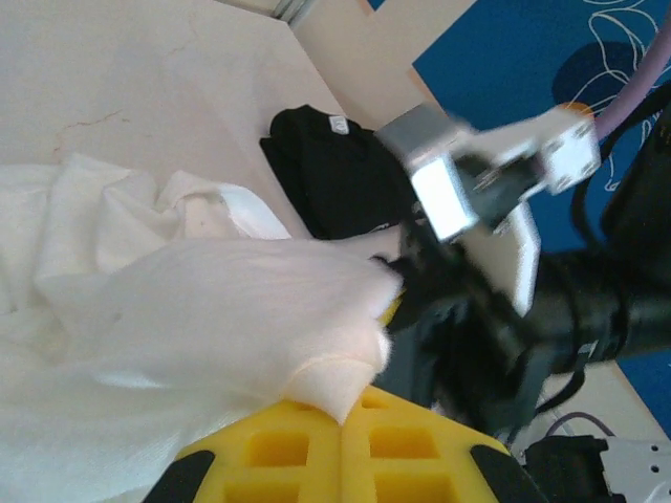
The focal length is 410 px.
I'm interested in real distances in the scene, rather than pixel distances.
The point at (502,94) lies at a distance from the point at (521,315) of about 0.56 metres.
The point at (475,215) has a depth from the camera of 0.14 metres.
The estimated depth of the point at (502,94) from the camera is 0.62 metres.
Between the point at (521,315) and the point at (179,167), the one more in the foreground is the point at (521,315).
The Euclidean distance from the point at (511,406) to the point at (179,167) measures 0.37 metres.
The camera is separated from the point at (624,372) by 0.63 metres.
